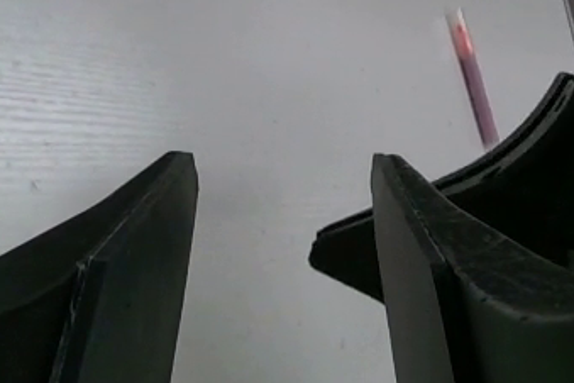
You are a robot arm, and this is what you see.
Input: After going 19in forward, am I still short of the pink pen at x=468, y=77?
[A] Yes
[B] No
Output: [B]
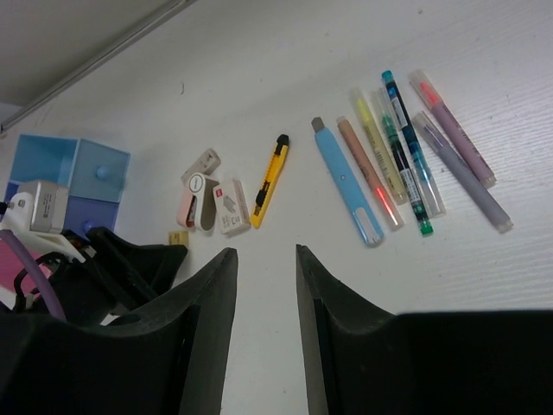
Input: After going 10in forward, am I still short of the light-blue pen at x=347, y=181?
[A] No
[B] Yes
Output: [A]
